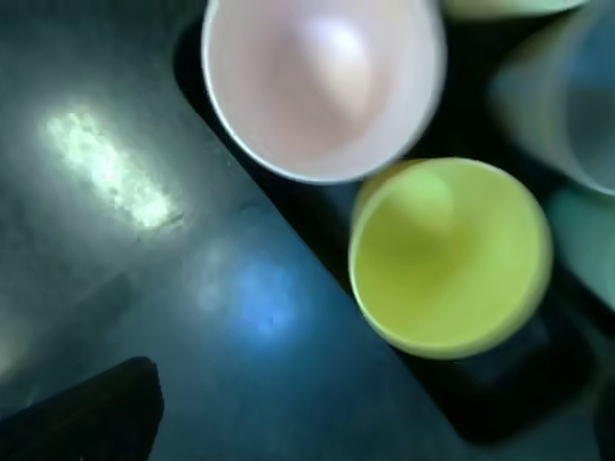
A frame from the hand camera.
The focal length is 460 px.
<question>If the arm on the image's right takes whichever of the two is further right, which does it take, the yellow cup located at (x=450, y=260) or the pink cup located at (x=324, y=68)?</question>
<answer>The yellow cup</answer>
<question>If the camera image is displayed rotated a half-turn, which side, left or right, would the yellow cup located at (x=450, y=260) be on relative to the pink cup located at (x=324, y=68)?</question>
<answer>Left</answer>
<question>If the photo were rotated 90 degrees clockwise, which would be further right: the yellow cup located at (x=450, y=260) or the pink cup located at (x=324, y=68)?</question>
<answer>The pink cup</answer>
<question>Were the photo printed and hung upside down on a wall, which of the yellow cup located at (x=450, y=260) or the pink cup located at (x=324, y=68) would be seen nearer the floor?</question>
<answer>The pink cup</answer>
